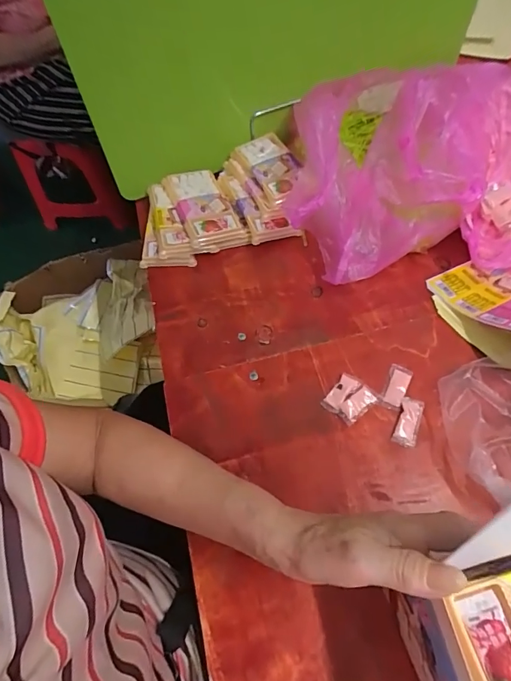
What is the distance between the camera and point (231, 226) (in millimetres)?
583

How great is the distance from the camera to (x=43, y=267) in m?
1.11

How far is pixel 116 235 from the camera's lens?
160.9 cm

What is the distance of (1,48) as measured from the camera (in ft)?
3.49

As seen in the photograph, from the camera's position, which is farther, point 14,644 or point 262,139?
point 262,139

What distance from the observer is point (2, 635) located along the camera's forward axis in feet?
0.63

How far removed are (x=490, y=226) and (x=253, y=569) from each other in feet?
1.70

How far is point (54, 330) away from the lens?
3.493ft

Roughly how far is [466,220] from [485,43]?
23.87 inches

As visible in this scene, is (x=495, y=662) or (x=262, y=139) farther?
(x=262, y=139)

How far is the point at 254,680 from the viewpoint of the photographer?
13.79 inches

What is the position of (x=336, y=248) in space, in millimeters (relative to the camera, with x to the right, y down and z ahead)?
(108, -122, 549)

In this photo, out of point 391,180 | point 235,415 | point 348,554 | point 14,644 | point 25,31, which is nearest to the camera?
point 14,644

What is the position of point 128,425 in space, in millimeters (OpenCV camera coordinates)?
(-114, 77, 372)

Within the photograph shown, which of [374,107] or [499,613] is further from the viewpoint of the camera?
[374,107]

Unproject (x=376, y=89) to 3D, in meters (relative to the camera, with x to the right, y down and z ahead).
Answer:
(0.169, -0.350, 0.576)

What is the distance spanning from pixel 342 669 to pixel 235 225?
20.27 inches

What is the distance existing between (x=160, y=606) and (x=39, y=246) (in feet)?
5.33

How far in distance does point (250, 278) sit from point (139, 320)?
0.48 meters

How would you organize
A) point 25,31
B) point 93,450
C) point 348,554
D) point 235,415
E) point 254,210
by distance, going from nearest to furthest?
1. point 348,554
2. point 93,450
3. point 235,415
4. point 254,210
5. point 25,31

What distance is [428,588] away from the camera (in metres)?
0.23

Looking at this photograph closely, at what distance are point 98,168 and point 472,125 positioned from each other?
3.775 feet

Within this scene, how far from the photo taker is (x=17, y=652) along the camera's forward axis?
0.19 metres
